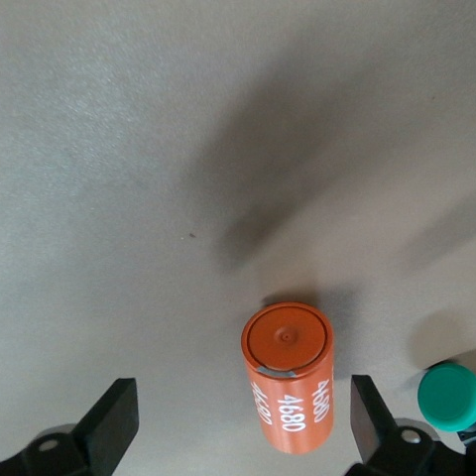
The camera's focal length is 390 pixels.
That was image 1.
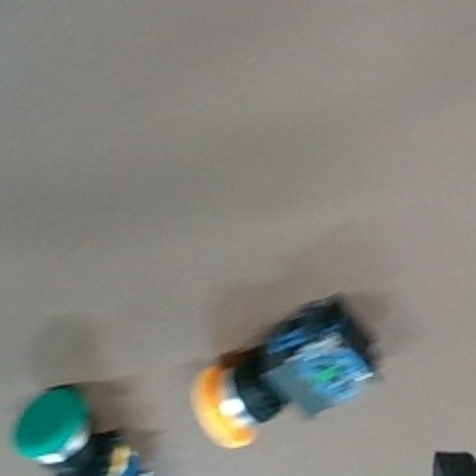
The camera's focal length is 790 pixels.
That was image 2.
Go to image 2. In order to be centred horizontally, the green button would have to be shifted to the right.
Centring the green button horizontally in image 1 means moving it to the left.
